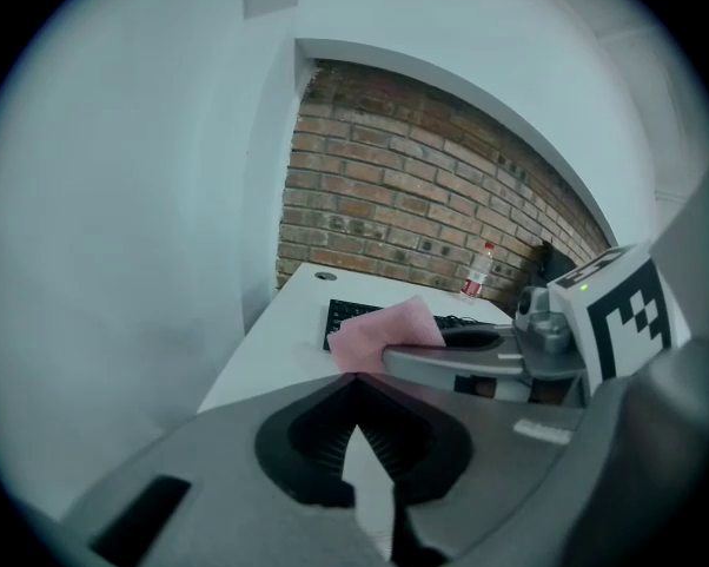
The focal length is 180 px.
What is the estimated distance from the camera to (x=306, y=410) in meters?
0.06

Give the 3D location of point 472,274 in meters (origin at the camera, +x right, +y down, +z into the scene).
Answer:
(0.405, -0.034, 0.546)

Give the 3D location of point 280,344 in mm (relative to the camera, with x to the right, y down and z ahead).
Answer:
(-107, 89, 240)

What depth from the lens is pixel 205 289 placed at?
0.30 m

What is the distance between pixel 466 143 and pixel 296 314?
2.500ft

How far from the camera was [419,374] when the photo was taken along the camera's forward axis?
0.11 metres

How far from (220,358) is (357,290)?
40.7cm

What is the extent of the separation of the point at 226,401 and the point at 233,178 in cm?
39.9

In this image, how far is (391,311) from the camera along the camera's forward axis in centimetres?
14.2

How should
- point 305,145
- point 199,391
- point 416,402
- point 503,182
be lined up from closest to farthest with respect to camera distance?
point 416,402 < point 199,391 < point 305,145 < point 503,182

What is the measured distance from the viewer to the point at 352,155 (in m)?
0.48

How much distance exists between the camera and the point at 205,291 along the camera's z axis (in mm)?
298

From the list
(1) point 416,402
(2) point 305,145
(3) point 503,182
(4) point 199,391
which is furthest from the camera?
(3) point 503,182

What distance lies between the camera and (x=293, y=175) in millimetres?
496

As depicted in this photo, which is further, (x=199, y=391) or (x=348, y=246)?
(x=348, y=246)

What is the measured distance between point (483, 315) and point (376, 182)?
561 millimetres

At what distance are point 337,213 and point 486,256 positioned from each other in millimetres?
517

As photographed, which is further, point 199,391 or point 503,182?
point 503,182

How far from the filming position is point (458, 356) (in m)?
0.10

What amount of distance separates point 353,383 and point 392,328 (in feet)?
0.19

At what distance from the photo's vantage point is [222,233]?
0.32 metres

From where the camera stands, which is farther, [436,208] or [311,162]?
[436,208]

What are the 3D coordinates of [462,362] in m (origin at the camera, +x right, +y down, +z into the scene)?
(0.065, 0.047, 0.092)
